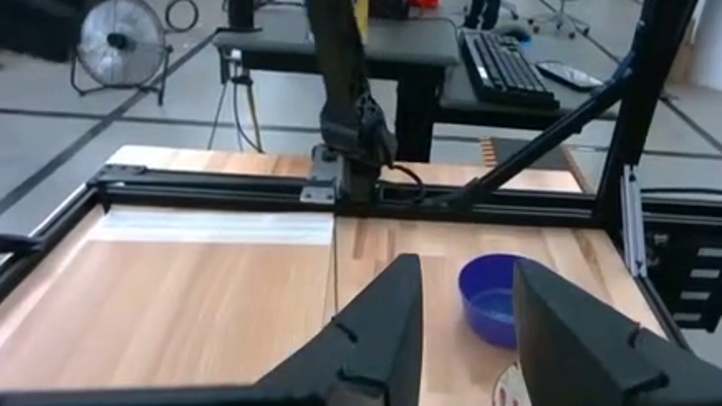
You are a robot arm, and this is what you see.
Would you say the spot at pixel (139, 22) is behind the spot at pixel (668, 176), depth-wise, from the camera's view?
Yes.
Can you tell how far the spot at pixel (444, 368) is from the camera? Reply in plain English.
The depth of the spot at pixel (444, 368) is 0.53 m.
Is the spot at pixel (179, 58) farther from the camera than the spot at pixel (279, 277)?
Yes.
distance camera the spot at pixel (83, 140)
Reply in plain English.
From the lens, the spot at pixel (83, 140) is about 2.88 m away.
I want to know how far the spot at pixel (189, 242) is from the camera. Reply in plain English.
Looking through the camera, the spot at pixel (189, 242) is about 0.70 m away.
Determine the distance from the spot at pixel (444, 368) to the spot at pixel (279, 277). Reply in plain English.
Measured in 3D, the distance from the spot at pixel (444, 368) to the spot at pixel (279, 277) is 0.23 m.
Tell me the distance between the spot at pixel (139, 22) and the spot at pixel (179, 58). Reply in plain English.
The vector from the spot at pixel (139, 22) to the spot at pixel (179, 58) has a length of 0.62 m.
